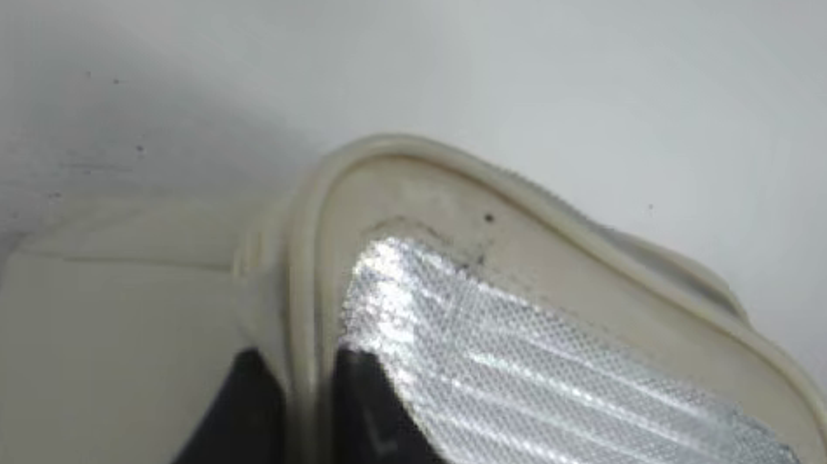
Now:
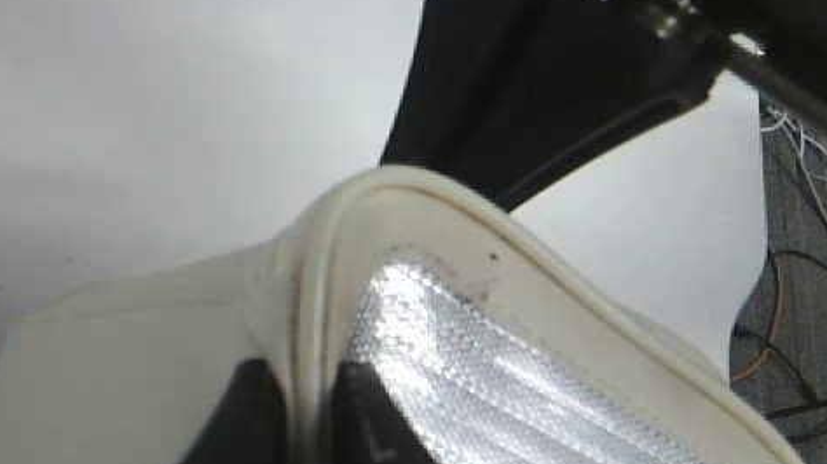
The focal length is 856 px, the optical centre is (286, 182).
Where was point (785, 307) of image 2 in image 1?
out of view
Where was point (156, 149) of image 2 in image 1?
[404, 52]
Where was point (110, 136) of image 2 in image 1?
[370, 27]
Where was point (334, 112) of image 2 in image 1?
[565, 74]
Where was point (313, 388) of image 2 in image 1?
moved
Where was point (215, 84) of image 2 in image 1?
[470, 12]
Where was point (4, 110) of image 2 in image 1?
out of view
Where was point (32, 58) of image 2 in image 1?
out of view
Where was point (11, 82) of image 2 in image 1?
out of view
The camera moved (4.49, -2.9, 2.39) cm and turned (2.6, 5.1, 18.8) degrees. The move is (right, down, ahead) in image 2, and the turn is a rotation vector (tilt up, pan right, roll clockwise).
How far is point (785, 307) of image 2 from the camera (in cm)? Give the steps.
Match in image 1: out of view, so can't triangulate
Depth by eye ~ 161.9 cm
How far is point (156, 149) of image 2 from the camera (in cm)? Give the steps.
Match in image 1: (404, 52)
Lens distortion: small
Without the rotation = (404, 52) rotated by (-2.6, -5.1, -18.8) degrees = (287, 73)
Disparity in x = 287 - 156 = 131 px
Pixels from centre = 287 - 286 = 1 px
Depth = (focal length * move right - pixels from centre * move ahead) / disparity = (856 * 4.49 - 1 * 2.39) / 131 = (3843.44 - 2.39) / 131 = 3841.05 / 131 = 29.3 cm
